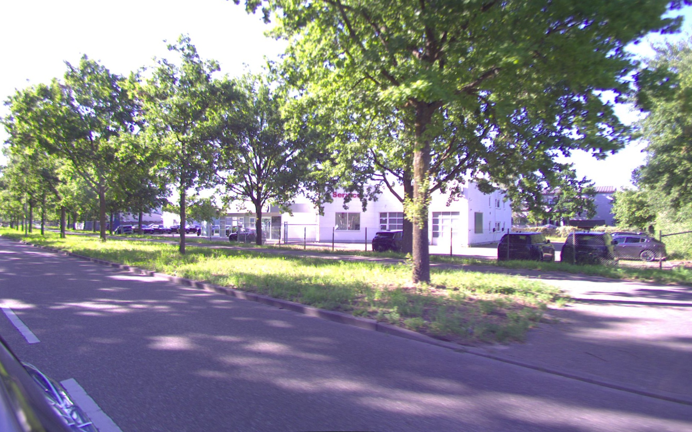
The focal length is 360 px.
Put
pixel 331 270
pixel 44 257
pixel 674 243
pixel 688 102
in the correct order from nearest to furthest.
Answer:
pixel 688 102, pixel 331 270, pixel 44 257, pixel 674 243

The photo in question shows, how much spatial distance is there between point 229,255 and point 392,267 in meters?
7.82

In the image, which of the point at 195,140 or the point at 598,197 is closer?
the point at 195,140

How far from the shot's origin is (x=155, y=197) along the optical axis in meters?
39.5

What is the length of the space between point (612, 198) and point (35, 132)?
220 feet

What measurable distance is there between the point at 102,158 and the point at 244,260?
13987 millimetres

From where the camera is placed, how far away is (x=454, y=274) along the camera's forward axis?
9645 mm

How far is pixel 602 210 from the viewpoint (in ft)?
180

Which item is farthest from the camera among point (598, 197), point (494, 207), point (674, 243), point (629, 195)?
point (598, 197)

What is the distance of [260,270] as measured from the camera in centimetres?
1107

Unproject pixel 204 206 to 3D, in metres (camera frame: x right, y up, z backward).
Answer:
(-11.01, 0.66, -29.12)

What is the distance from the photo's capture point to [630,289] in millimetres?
7882

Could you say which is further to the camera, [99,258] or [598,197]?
[598,197]

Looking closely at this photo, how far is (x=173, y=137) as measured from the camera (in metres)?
15.2

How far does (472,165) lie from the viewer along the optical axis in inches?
632

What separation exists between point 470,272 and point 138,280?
9135 millimetres

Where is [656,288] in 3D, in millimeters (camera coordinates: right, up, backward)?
(7092, -1607, -8084)

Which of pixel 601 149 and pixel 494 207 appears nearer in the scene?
pixel 601 149

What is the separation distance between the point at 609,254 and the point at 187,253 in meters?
18.1

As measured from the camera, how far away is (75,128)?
20.6m

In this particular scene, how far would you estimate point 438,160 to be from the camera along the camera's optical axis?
19.8 metres

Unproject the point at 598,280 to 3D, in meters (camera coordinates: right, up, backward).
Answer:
(6.53, -1.63, -9.09)

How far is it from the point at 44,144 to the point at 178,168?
1033cm
